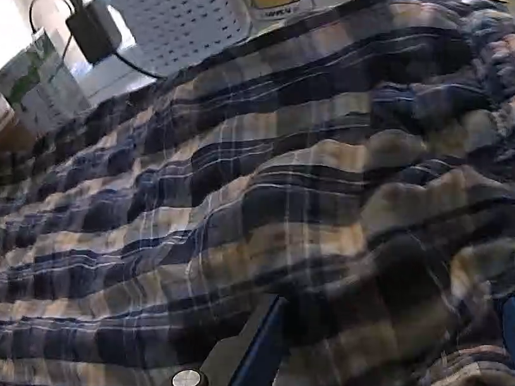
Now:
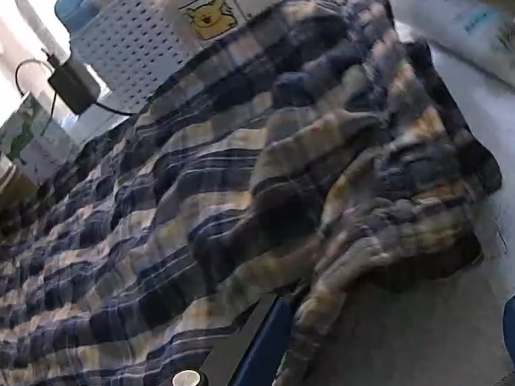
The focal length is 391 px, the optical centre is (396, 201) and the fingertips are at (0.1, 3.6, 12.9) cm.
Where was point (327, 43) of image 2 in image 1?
[444, 64]
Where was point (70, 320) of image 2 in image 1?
[67, 324]
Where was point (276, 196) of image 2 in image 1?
[397, 252]
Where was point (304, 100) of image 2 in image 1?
[412, 129]
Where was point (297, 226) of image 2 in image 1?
[418, 289]
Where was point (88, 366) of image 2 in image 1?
out of view
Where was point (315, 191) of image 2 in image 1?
[436, 252]
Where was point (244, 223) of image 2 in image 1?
[357, 279]
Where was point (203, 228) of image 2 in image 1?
[293, 273]
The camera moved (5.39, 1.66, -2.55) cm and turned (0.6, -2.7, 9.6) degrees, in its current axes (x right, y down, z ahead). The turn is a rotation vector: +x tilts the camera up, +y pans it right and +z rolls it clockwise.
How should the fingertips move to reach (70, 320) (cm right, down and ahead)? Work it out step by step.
Same point in image 1: (67, 324)
Lens distortion: too large to triangulate
Depth by eye ~ 16.7 cm
Right of the camera ~ -19.8 cm
Down from the camera ~ 7.2 cm
Offset = (right, down, depth) - fingertips = (-19.8, 7.2, 16.7) - (0.1, 3.6, 12.9) = (-19.9, 3.6, 3.8) cm
Between the fingers? no
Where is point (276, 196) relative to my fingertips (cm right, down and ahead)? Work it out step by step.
Same point in image 1: (397, 252)
Lens distortion: small
With the camera's turn undone = (397, 252) rotated by (-0.6, 2.7, -9.6) degrees = (424, 254)
Shift in x = 424 - 276 = 148 px
Pixels from centre = 424 - 396 = 28 px
Depth = (focal length * move right - pixels from centre * move ahead) / shift = (391 * 5.39 - 28 * (-2.55)) / 148 = (2107.49 - (-71.4)) / 148 = 2178.89 / 148 = 14.7 cm
Right of the camera = (x - centre x) * depth / focal length = (276 - 396) * 14.7 / 391 = -4.5 cm
Down from the camera = (y - centre y) * depth / focal length = (196 - 201) * 14.7 / 391 = -0.2 cm
Offset = (right, down, depth) - fingertips = (-4.5, -0.2, 14.7) - (0.1, 3.6, 12.9) = (-4.6, -3.8, 1.8) cm
Between the fingers? no
